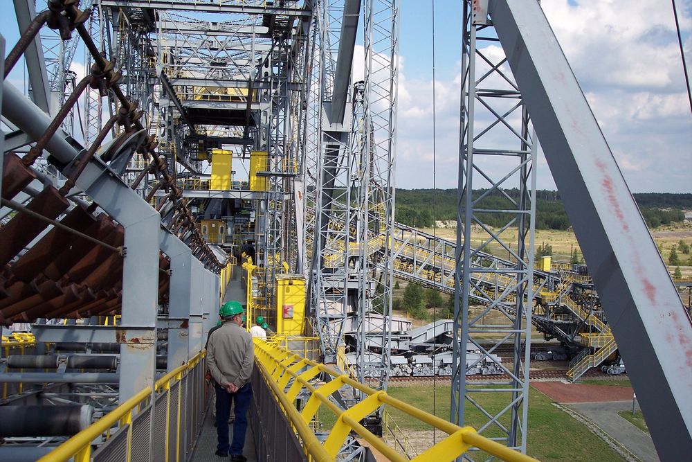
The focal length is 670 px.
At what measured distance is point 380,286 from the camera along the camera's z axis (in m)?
64.1

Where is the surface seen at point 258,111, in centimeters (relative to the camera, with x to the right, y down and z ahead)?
(-452, -618, 3472)

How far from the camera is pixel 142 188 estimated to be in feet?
98.2

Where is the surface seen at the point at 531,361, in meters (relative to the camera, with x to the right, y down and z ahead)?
(11.18, 7.87, 40.50)

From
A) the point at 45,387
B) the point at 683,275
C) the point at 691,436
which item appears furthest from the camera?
the point at 683,275

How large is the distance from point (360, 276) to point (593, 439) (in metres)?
10.7

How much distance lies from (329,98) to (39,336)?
19661 mm

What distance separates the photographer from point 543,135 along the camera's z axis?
243 inches

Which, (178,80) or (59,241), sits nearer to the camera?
(59,241)

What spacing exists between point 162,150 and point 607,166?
96.1 feet

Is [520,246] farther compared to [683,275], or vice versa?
[683,275]

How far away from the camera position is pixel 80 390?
9922 mm

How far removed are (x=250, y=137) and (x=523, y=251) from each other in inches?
1515

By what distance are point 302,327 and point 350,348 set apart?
11.4m

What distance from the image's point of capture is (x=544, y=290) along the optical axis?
40844mm

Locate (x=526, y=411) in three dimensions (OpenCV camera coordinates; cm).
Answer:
(275, 276, 1028)

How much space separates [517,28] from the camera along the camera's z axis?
6.69 metres

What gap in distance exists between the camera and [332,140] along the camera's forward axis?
80.7 ft

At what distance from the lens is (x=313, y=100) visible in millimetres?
29453

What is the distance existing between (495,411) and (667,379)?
25977 mm

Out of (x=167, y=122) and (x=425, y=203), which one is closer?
(x=167, y=122)

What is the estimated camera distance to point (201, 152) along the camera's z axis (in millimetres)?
46938

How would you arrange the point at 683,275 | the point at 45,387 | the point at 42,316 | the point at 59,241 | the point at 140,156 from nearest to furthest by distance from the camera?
the point at 59,241 < the point at 42,316 < the point at 45,387 < the point at 140,156 < the point at 683,275
